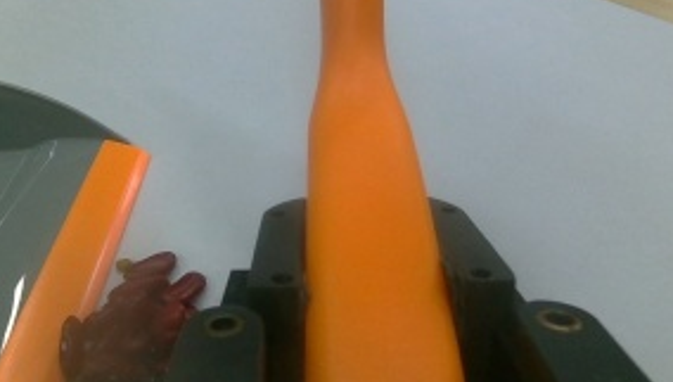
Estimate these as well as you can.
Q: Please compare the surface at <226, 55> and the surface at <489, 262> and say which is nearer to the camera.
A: surface at <489, 262>
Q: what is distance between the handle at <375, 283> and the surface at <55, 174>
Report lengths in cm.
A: 14.6
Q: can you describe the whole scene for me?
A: a black gripper is holding a smooth orange handle that runs up the middle of the view, above a plain whitish surface. on the left there's part of a grey object with an orange edge, and next to it is a small pile of dark reddish-brown pieces that look like beans.
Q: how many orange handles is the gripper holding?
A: the gripper is holding one orange handle.
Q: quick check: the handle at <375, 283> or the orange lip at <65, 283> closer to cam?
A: handle
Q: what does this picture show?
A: it shows a black gripper holding an orange handle over a pale surface, with a grey and orange object and a clump of dark red bean-like pieces to the left.
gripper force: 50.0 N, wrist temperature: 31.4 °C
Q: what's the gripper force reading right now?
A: 50.0 N
